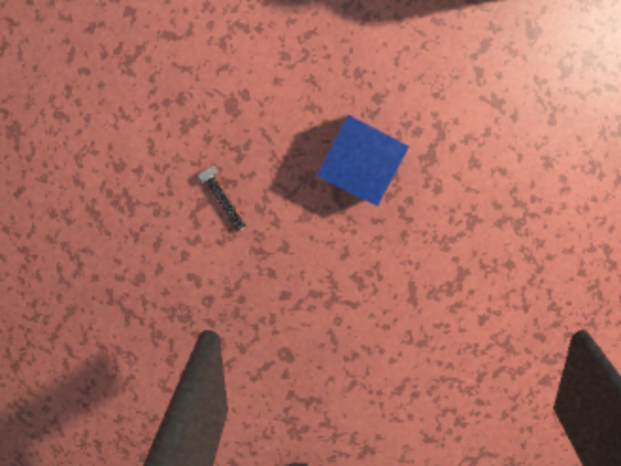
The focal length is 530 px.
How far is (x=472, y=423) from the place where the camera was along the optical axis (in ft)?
0.902

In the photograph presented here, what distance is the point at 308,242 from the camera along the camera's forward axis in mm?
259

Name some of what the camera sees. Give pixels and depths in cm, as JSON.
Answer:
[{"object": "bolt", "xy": [221, 197], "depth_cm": 25.0}, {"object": "cube", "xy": [363, 161], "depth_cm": 22.0}]

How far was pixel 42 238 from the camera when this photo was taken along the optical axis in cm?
27.1

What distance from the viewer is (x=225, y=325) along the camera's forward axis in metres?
0.272

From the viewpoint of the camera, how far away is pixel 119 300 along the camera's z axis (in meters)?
0.274

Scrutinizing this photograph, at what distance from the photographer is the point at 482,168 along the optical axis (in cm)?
24.5
